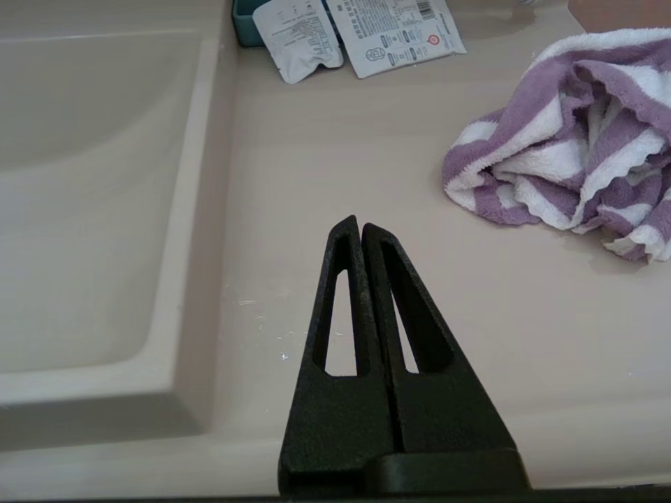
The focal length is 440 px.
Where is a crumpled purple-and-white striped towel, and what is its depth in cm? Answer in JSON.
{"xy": [609, 147], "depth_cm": 27.8}
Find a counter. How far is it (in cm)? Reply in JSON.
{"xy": [330, 175], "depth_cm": 33.5}
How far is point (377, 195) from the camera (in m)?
0.321
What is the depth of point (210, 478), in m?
0.220
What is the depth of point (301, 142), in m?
0.358
